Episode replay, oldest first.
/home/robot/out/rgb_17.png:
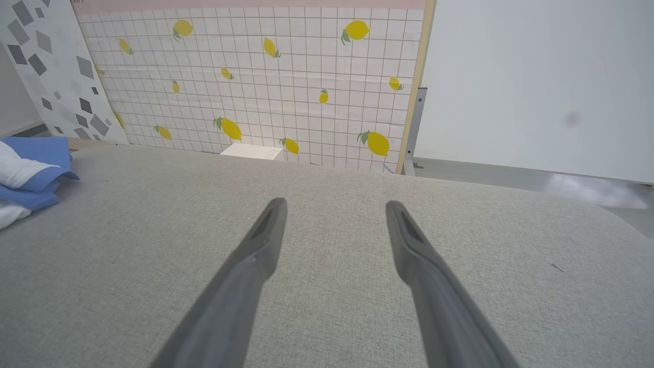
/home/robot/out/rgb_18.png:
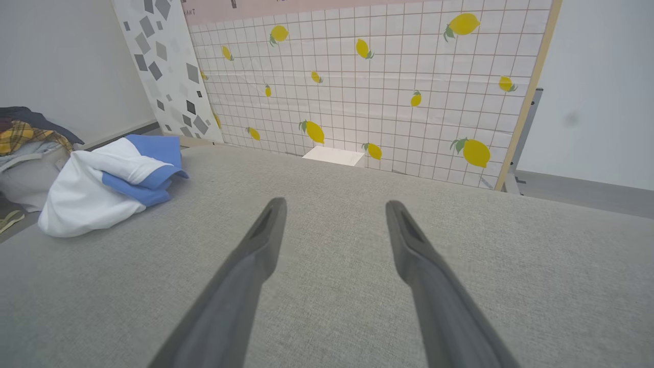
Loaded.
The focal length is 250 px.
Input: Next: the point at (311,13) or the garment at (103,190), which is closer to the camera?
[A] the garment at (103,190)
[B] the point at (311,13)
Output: [A]
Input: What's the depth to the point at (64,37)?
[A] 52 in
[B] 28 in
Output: [A]
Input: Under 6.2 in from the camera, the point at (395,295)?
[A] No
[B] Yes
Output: [A]
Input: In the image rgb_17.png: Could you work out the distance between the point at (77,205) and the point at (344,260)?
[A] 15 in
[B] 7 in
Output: [A]
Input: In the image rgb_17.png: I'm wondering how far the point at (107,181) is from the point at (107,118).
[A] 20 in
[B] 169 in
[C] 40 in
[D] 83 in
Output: [C]
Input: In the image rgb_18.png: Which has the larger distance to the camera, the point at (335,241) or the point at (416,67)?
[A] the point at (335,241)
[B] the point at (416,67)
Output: [B]
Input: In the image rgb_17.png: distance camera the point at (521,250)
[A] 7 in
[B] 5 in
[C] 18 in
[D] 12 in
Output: [D]
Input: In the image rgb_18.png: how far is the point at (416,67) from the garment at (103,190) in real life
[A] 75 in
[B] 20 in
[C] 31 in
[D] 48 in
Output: [C]
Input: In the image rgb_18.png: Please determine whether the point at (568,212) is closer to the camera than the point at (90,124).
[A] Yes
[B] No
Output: [A]
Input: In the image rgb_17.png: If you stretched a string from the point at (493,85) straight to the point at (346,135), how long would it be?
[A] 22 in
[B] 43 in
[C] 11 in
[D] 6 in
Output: [A]
